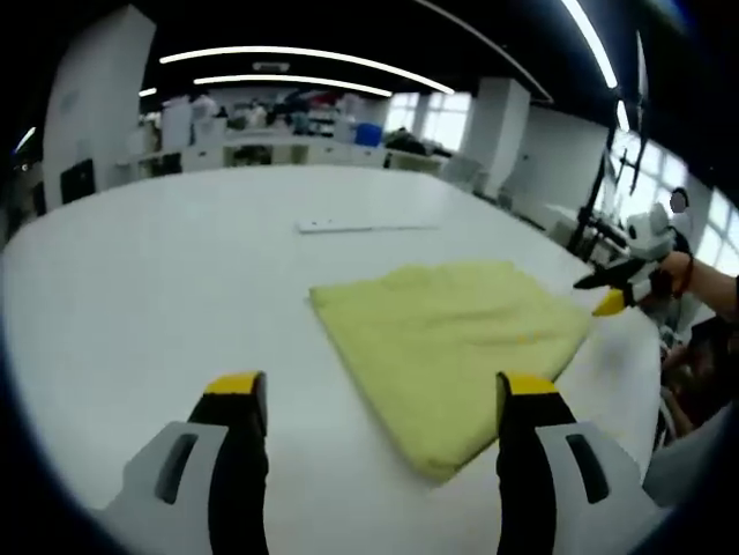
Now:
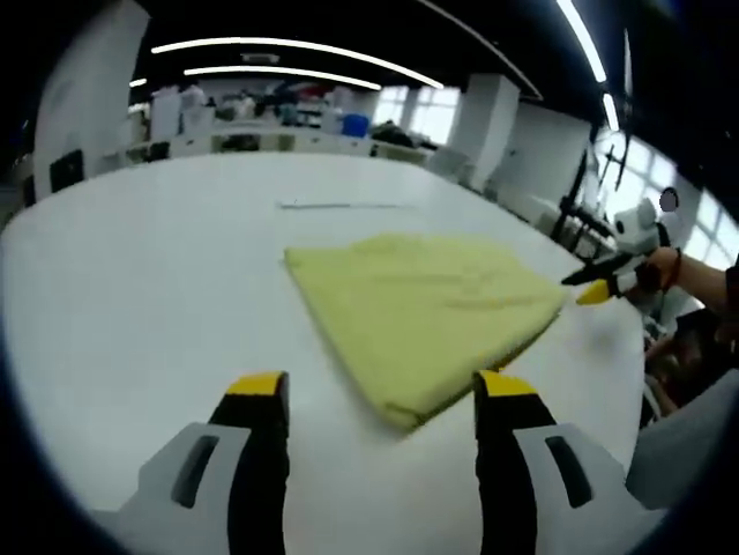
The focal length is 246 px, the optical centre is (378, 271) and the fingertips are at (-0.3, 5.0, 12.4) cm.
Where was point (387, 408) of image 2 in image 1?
[428, 465]
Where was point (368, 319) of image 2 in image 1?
[401, 367]
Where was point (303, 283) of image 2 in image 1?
[330, 325]
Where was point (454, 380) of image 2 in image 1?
[486, 429]
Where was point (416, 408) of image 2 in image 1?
[453, 461]
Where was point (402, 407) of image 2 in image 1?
[442, 463]
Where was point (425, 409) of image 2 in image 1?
[461, 460]
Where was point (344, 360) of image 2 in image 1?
[380, 412]
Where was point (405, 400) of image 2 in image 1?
[444, 455]
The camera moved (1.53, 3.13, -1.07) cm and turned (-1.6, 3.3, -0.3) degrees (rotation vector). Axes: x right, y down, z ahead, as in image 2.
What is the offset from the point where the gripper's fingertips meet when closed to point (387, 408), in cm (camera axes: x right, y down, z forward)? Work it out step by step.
Same point in image 1: (428, 465)
Lens distortion: too large to triangulate
Estimated depth: about 13.0 cm
Right of the camera: about 0.5 cm
Down from the camera: about 8.2 cm
Offset = (right, down, depth) - fingertips = (0.5, 8.2, 13.0) - (-0.3, 5.0, 12.4) = (0.8, 3.2, 0.6) cm
Between the fingers? no
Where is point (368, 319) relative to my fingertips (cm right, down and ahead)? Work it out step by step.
Same point in image 1: (401, 367)
Lens distortion: too large to triangulate
Estimated depth: about 19.6 cm
Right of the camera = (x - centre x) * depth / focal length = (368 - 378) * 19.6 / 246 = -0.8 cm
Down from the camera = (y - centre y) * depth / focal length = (319 - 271) * 19.6 / 246 = 3.8 cm
Offset = (right, down, depth) - fingertips = (-0.8, 3.8, 19.6) - (-0.3, 5.0, 12.4) = (-0.5, -1.2, 7.2) cm
Between the fingers? no
